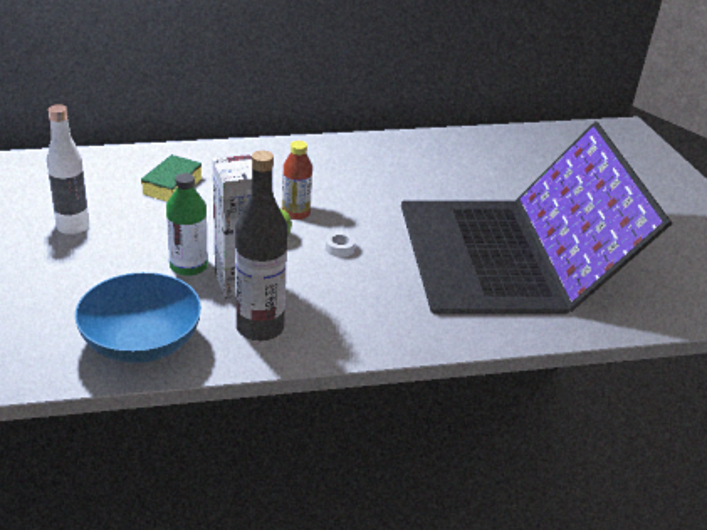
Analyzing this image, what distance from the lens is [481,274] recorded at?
1.490m

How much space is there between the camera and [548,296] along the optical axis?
1456mm

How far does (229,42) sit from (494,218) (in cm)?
65.1

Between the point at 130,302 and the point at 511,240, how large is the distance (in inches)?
26.74

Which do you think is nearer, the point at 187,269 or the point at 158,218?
the point at 187,269

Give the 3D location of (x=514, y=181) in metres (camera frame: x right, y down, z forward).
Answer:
(0.321, -0.167, 1.779)

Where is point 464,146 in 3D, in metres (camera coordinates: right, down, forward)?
(0.235, -0.253, 1.888)

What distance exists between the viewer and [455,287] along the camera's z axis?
4.777 feet

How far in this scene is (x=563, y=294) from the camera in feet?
4.789

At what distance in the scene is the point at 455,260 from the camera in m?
1.519

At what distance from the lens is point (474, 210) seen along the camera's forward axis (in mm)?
1655

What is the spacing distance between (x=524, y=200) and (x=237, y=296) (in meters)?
0.640

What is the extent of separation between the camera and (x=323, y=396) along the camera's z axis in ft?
7.977

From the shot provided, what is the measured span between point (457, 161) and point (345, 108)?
286 mm

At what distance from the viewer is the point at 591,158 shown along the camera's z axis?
5.152 feet
